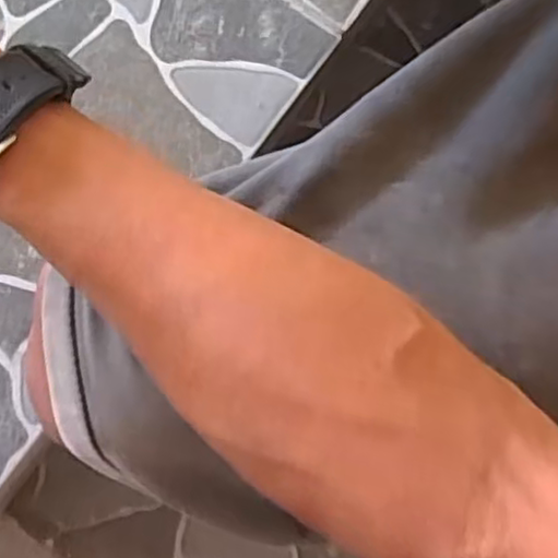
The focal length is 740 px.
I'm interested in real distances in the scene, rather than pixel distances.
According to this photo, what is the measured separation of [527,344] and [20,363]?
0.826 ft

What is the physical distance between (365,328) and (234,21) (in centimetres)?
24.2

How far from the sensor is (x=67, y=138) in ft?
0.826

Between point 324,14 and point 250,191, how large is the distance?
17.2cm

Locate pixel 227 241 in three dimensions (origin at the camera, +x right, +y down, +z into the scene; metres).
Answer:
(-0.018, -0.013, 0.256)

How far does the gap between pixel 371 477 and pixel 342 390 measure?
0.085 feet

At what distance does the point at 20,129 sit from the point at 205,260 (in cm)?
7.9

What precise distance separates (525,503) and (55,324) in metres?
0.175

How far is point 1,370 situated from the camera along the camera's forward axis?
40.0 cm

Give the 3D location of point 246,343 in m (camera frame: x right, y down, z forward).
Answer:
(-0.012, 0.020, 0.246)

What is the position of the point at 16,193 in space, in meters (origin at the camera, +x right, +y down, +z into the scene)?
(-0.090, -0.029, 0.242)

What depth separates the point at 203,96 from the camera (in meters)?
0.420

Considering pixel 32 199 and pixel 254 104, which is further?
pixel 254 104

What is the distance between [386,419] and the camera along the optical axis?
24.8 cm

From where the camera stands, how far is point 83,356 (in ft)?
0.955

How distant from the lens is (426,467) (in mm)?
247

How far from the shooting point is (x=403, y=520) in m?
0.244

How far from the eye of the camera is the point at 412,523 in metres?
0.245

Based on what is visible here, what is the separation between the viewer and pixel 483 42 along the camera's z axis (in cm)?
36.2
